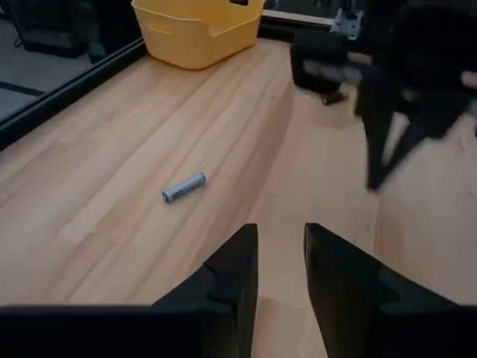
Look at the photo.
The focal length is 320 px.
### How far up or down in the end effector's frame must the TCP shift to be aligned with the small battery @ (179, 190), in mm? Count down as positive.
53

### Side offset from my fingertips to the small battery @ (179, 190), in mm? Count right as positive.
-74

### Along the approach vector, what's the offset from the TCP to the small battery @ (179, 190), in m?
0.179

